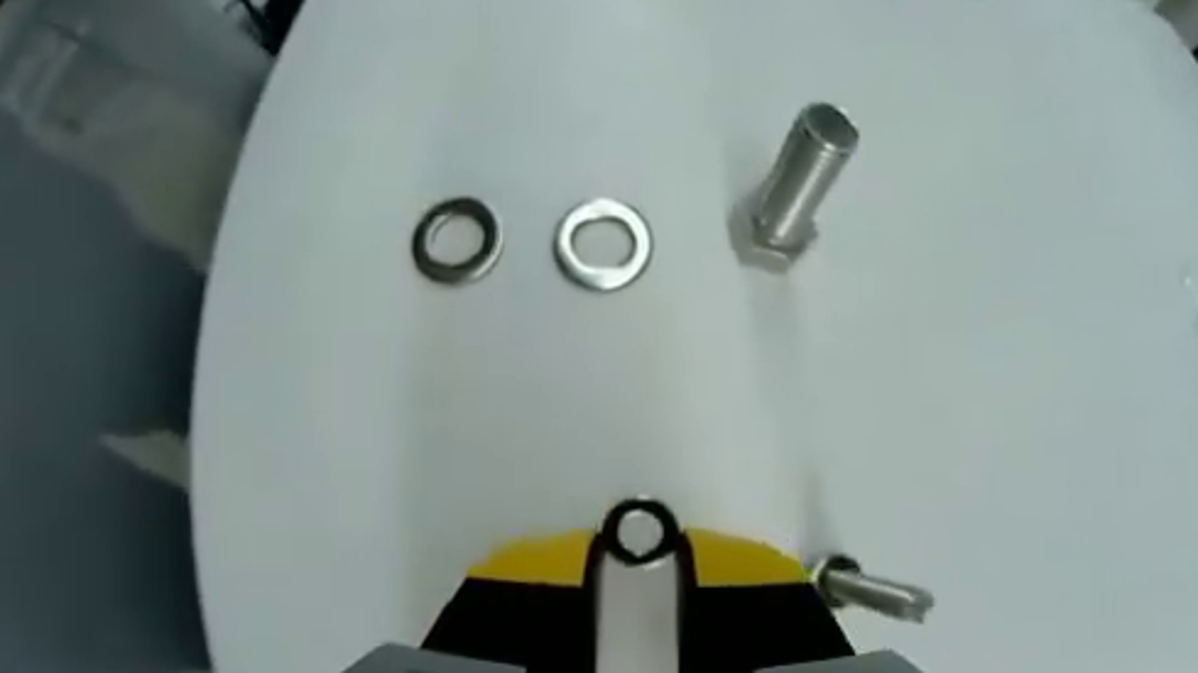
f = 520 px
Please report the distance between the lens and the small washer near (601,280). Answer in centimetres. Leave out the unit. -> 18.1
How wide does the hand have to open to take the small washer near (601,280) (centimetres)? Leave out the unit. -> 3.4
